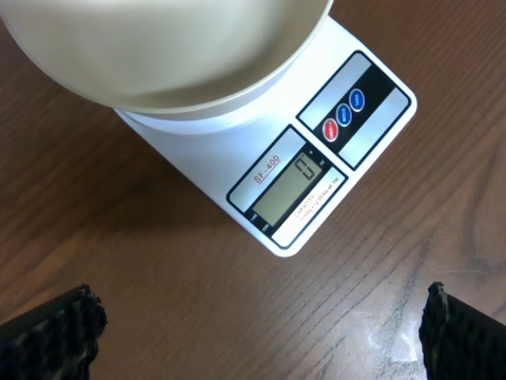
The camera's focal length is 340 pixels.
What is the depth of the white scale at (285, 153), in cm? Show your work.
True size ≈ 15.2 cm
Edges: (200, 189), (343, 28)
Size in the image = sqrt((343 - 200)^2 + (189 - 28)^2) = 215 px
Distance = focal length * true size / size in the image = 340 * 15.2 / 215 = 24.0 cm
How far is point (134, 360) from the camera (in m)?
0.238
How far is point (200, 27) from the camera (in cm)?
22.2
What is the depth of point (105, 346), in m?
0.238
